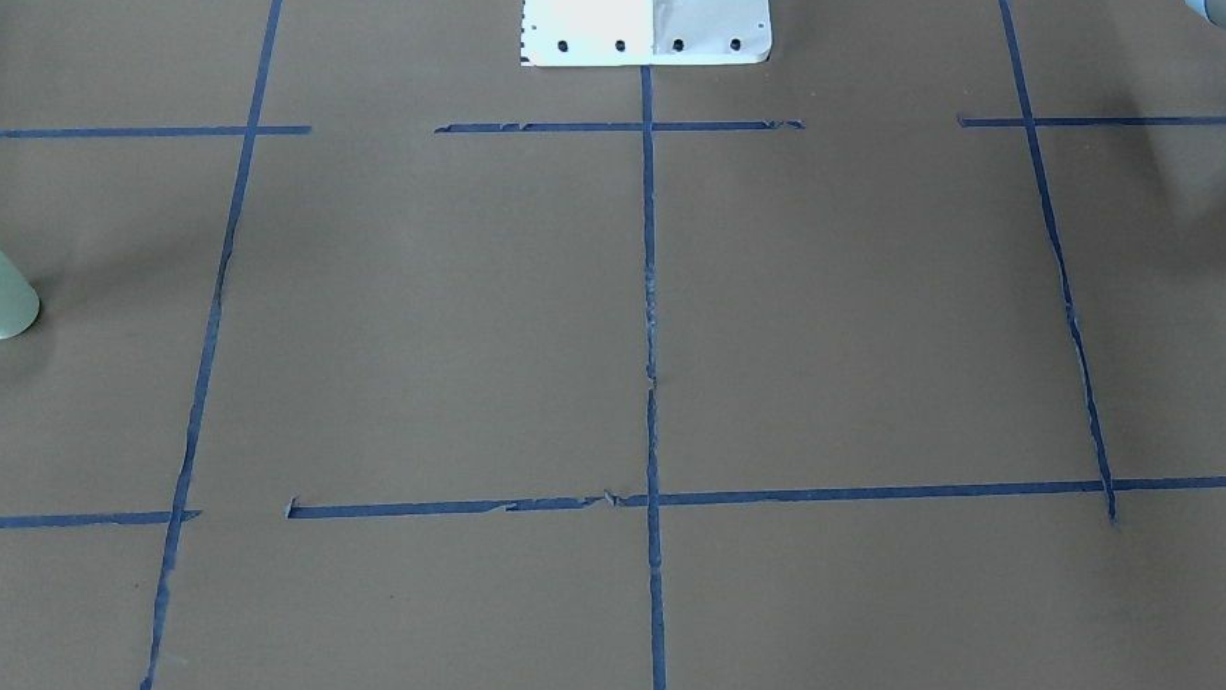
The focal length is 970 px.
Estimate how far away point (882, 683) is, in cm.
78.2
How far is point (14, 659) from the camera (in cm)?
75.9
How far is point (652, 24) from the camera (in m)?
1.006
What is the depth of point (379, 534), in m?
0.813
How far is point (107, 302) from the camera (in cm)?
89.0
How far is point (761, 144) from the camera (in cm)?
99.3
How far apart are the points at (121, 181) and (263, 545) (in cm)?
41.1
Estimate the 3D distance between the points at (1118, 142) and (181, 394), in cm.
94.4
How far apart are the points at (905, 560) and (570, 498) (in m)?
0.290
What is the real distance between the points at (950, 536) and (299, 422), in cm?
57.6
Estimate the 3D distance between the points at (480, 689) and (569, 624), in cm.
8.4
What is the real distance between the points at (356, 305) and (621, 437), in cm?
28.0
